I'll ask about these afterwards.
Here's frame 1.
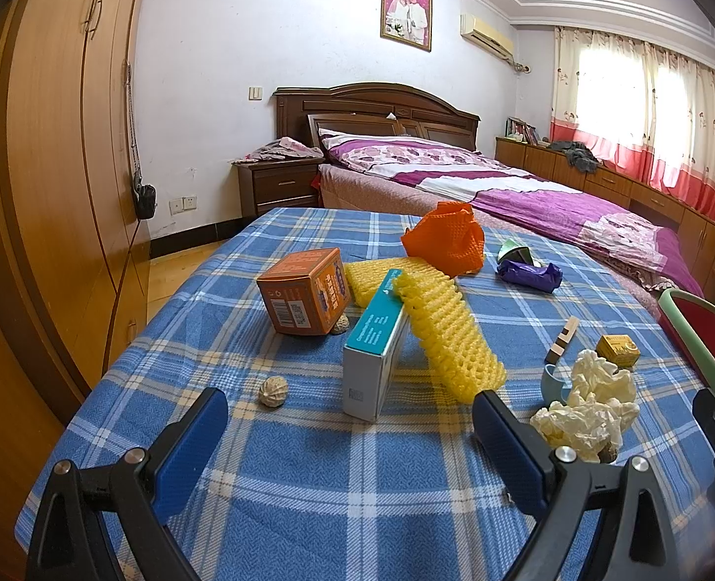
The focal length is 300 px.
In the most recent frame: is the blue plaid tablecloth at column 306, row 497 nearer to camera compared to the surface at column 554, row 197 yes
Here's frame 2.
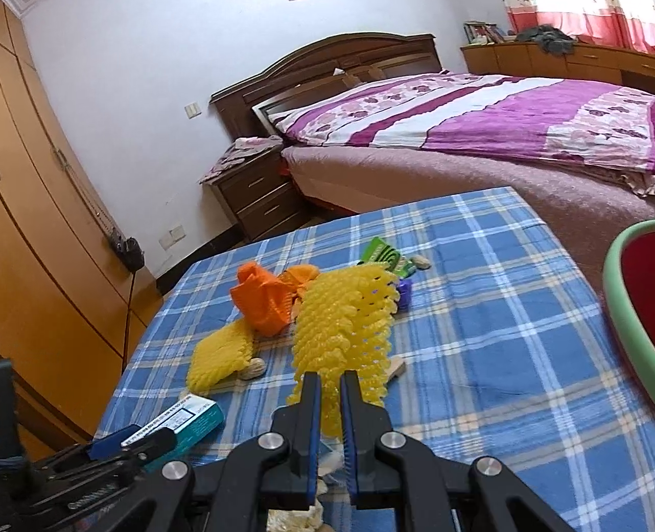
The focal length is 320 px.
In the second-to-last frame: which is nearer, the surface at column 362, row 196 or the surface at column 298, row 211 the surface at column 298, row 211
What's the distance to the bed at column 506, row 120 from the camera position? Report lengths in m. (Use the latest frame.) 0.75m
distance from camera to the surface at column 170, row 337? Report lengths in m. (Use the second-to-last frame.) 0.20m
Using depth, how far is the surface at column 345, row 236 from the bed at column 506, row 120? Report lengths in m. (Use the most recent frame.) 0.72m
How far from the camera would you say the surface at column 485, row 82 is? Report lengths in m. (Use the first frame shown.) 2.55m
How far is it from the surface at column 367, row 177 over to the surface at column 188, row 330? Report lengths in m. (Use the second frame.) 0.95m
